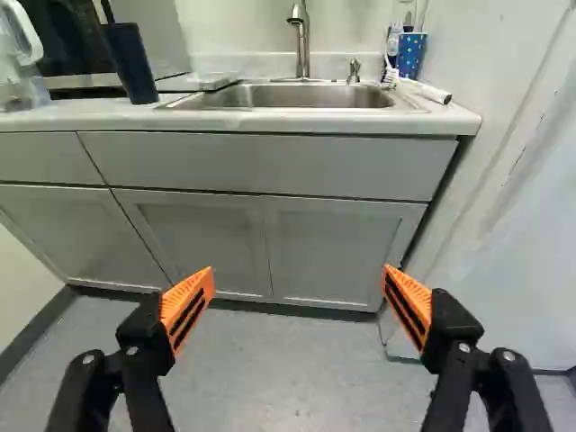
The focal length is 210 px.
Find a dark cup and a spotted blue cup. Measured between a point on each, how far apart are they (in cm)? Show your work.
Dark cup: at (131, 60), depth ~ 50.0 cm
Spotted blue cup: at (411, 55), depth ~ 71.4 cm
Offset across the image ~ 80.7 cm
Depth offset = 71.4 - 50.0 = 21.4 cm
Straight-line distance = sqrt(offset across the image**2 + depth offset**2) = sqrt(80.7**2 + 21.4**2) = 83.5 cm
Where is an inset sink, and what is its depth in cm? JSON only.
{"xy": [310, 96], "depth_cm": 83.9}
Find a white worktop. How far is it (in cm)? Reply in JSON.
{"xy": [55, 119], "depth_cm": 51.1}
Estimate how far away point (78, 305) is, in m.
1.019
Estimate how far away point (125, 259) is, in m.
0.884
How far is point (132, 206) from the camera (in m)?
0.681
